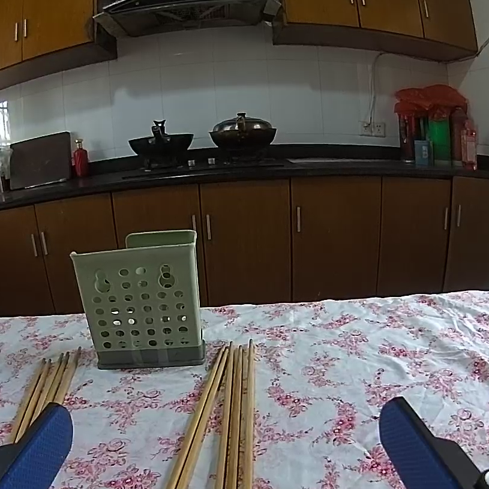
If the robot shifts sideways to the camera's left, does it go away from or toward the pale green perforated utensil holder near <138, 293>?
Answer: toward
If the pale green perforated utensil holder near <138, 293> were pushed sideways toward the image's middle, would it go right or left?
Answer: right
